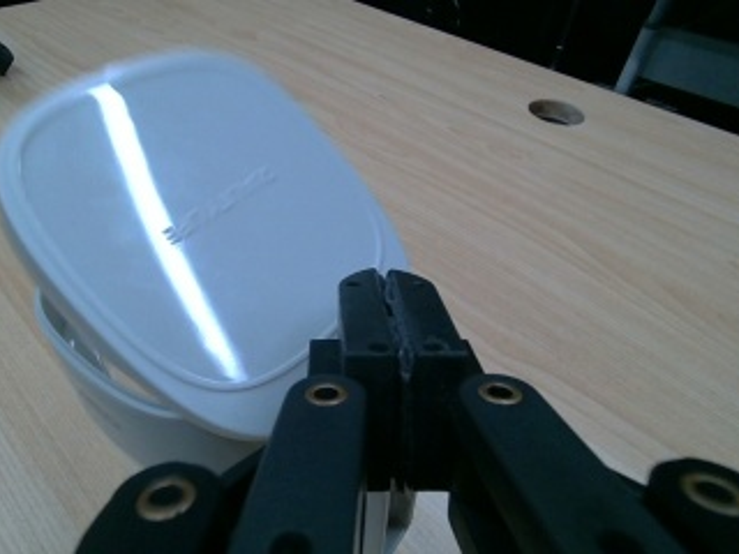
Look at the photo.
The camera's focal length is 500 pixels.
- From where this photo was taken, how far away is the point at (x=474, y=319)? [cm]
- About 27.6 centimetres
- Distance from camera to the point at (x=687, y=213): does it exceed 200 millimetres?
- Yes
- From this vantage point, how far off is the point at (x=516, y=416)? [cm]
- About 6.6 centimetres
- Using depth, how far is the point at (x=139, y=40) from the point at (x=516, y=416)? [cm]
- About 57.9 centimetres
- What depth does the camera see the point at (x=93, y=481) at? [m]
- About 0.195 metres
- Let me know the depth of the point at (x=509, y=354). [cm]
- About 26.2 centimetres
